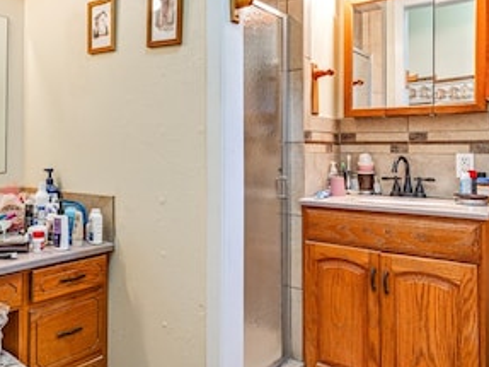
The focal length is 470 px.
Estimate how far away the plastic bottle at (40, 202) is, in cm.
202.9
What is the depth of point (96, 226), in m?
1.979
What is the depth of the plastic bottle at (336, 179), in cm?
255.1
